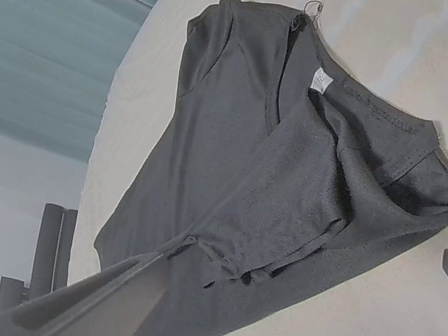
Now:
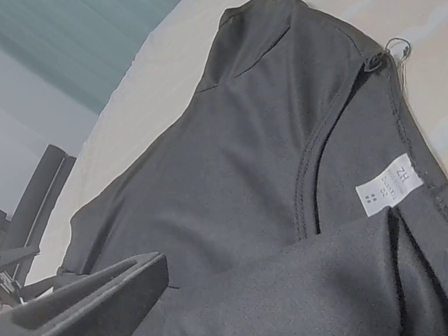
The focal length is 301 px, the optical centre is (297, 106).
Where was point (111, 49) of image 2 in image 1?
[83, 96]
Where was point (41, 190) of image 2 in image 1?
[51, 250]
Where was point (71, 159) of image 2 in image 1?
[71, 211]
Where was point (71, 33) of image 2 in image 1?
[40, 90]
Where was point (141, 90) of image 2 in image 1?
[124, 128]
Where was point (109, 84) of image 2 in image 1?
[89, 130]
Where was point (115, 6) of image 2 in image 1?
[76, 53]
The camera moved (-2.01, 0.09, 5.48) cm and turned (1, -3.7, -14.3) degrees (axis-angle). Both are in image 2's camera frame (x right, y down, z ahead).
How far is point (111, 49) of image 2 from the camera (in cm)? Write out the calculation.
Match in image 1: (83, 96)
Lens distortion: too large to triangulate
Depth ≈ 194.2 cm
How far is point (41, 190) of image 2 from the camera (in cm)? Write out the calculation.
Match in image 1: (51, 250)
Lens distortion: too large to triangulate
Depth ≈ 167.0 cm
